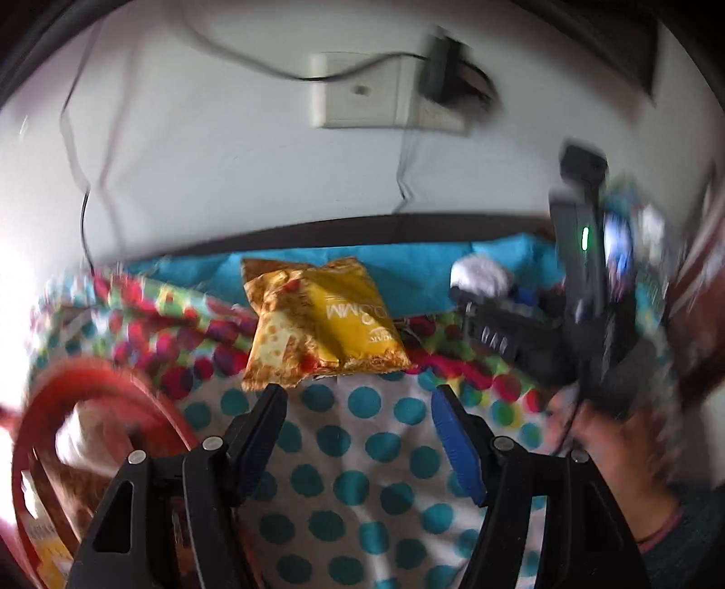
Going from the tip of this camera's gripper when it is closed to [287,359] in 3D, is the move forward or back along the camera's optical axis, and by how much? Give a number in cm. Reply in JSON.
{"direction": "forward", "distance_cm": 5.6}

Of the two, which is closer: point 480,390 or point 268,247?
point 480,390

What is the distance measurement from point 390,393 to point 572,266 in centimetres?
15.2

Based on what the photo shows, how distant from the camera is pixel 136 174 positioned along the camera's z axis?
0.20 metres

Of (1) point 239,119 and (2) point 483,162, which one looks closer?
(1) point 239,119

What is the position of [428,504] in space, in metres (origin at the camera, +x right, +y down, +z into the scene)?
(0.049, 0.133, 0.154)

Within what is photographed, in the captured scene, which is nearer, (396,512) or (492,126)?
(396,512)

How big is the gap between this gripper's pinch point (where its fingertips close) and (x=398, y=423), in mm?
81

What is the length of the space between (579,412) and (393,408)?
131mm

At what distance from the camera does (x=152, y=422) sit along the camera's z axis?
6.65 inches

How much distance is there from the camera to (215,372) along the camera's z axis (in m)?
0.20

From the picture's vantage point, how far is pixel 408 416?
0.19 metres

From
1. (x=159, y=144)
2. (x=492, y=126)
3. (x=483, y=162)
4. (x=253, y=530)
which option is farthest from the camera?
(x=483, y=162)

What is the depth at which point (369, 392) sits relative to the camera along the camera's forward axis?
0.20 meters

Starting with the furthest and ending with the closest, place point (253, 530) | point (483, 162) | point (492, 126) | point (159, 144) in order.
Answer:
point (483, 162) → point (492, 126) → point (159, 144) → point (253, 530)

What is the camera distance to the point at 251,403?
0.19m

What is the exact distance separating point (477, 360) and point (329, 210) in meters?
0.24

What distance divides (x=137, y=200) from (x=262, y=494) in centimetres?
32.8

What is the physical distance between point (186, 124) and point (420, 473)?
0.37 meters

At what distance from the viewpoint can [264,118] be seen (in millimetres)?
215

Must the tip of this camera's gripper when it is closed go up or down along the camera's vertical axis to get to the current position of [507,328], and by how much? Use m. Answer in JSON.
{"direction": "up", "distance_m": 0.024}

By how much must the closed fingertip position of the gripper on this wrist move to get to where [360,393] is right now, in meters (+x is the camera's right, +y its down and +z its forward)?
(0.002, 0.026, 0.073)

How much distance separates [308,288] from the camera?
212 millimetres

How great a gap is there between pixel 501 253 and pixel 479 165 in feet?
0.43

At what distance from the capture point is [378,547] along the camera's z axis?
0.13 m

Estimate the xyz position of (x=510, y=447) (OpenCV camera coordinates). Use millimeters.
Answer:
(47, 41, 68)

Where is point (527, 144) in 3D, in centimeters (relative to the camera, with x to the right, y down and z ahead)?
(24.1, -23.8, 28.8)
